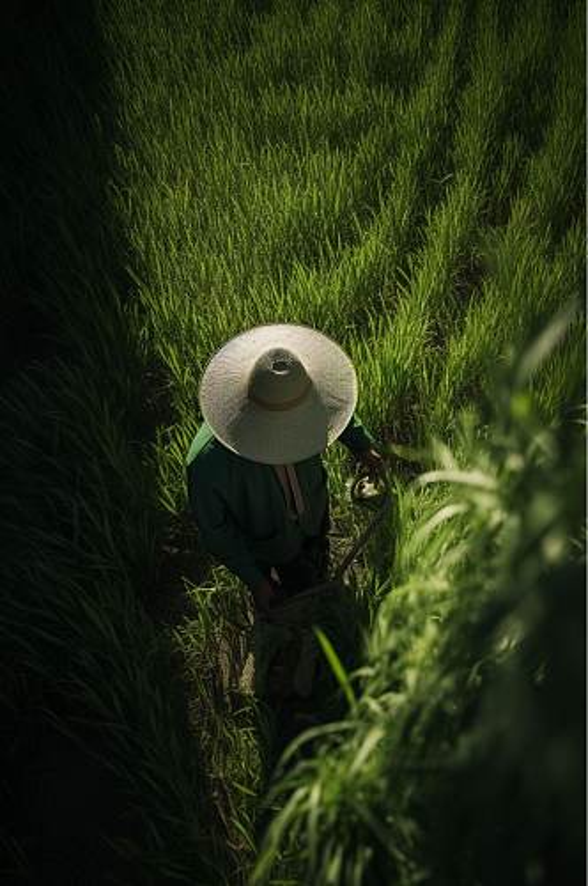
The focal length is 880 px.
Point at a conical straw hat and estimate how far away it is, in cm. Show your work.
Pixel: (278, 392)
Endpoints: (201, 404), (356, 381)
Size in pixels = √((356 - 201)² + (404 - 381)²) = 157 px
Physical size ≈ 44.6 cm
Distance = focal length × physical size / size in pixels = 880 × 44.6 / 157 = 250.0 cm
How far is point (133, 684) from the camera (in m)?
2.628
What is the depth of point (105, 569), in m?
2.962
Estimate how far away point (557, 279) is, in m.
3.384
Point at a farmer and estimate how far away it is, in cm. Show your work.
Pixel: (271, 454)
Endpoints: (257, 610), (286, 326)
Size in pixels = √((286 - 257)² + (610 - 326)²) = 285 px
Physical size ≈ 83.9 cm
Distance = focal length × physical size / size in pixels = 880 × 83.9 / 285 = 259.1 cm
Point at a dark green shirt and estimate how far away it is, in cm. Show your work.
Pixel: (255, 502)
Endpoints: (197, 523), (376, 445)
Size in pixels = √((376 - 197)² + (523 - 445)²) = 195 px
Physical size ≈ 58.1 cm
Distance = focal length × physical size / size in pixels = 880 × 58.1 / 195 = 262.2 cm
